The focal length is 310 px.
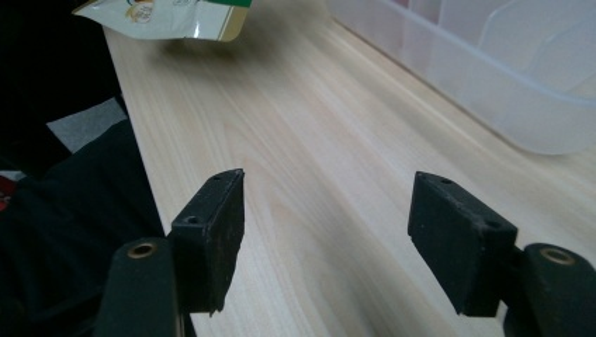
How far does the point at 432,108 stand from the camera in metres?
0.194

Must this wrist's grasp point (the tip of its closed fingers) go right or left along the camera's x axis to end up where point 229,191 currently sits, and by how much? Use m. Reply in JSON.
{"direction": "left", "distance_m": 0.028}

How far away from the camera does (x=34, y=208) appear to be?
0.946ft

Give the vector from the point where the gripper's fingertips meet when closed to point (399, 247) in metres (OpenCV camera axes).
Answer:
(0.043, 0.034, 0.042)

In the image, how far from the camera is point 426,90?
0.202m

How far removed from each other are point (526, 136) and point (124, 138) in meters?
0.344

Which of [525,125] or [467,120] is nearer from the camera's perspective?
[525,125]

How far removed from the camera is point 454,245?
77 mm

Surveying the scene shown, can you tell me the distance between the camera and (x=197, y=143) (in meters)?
0.230

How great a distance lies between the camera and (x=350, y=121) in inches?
8.02

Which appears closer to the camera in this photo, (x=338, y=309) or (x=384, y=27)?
(x=338, y=309)

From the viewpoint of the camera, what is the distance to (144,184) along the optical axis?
11.75 inches

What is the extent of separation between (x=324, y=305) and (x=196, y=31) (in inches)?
7.51

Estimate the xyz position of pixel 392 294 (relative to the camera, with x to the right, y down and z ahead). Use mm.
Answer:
(45, 60, 144)

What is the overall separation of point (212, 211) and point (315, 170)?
0.401 ft

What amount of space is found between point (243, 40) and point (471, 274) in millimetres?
277

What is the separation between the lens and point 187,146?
23.1 cm

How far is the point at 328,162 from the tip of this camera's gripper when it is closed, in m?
0.081

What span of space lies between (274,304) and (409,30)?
0.168 meters

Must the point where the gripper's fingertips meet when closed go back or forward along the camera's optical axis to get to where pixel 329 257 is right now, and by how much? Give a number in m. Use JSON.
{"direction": "forward", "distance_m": 0.049}

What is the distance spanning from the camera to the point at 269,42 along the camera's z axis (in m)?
0.274

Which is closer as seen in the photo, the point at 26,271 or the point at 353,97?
the point at 353,97

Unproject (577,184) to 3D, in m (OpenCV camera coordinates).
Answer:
(0.137, 0.008, 0.149)

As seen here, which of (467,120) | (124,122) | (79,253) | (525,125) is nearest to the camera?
(525,125)

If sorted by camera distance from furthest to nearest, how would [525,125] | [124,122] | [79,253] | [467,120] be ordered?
[124,122] > [79,253] > [467,120] > [525,125]

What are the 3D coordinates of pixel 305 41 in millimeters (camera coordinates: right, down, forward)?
(7, -109, 262)

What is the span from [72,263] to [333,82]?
0.259 m
